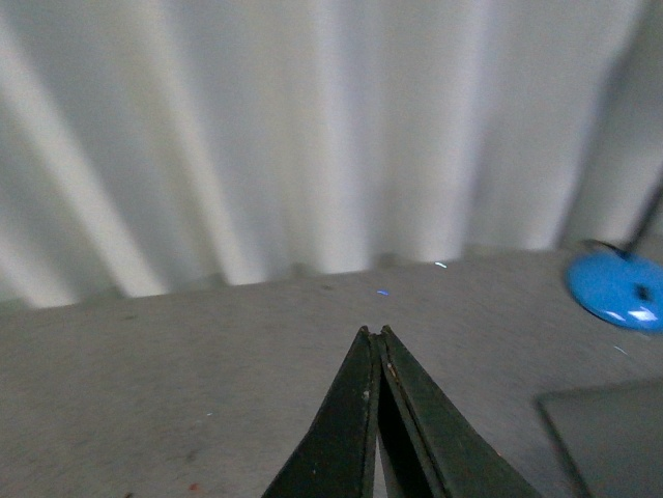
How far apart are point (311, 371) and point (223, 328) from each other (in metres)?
0.144

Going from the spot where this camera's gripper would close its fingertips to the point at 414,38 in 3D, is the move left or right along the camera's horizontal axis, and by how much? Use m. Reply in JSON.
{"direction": "right", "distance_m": 0.077}

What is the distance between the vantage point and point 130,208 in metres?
0.518

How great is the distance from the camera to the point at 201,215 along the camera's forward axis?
20.89 inches

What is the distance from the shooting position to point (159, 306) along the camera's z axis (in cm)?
59.9

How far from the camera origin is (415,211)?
56.9 cm

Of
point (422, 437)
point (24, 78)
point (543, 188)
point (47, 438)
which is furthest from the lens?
point (543, 188)

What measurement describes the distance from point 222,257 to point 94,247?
0.537ft

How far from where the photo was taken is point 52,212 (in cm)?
53.0

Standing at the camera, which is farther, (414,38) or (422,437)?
(414,38)

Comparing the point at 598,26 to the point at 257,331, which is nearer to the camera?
the point at 598,26

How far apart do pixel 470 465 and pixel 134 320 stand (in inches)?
23.84

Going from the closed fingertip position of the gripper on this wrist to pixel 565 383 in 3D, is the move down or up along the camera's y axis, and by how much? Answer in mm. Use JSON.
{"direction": "down", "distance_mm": 118}

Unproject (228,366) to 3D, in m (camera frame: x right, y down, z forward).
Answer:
(-0.126, 0.136, 0.505)

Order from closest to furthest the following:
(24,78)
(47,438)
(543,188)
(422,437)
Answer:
(422,437), (24,78), (47,438), (543,188)

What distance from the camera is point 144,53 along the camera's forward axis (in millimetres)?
404

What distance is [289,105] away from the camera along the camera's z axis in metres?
0.459

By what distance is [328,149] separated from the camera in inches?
18.48

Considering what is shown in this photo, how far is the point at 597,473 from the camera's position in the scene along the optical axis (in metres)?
0.370

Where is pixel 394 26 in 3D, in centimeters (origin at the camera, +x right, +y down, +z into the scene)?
(6.4, -23.3, 41.8)

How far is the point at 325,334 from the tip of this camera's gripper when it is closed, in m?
0.435

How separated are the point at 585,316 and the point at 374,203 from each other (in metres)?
0.303

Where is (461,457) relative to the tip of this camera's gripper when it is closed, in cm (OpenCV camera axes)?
(1.1, 0.9, -3.9)

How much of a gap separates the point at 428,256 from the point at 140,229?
40.1cm

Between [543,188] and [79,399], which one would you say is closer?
[79,399]

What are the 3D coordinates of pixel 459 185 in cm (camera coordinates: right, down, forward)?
(16.2, -8.9, 52.4)

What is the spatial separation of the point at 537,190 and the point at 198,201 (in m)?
0.453
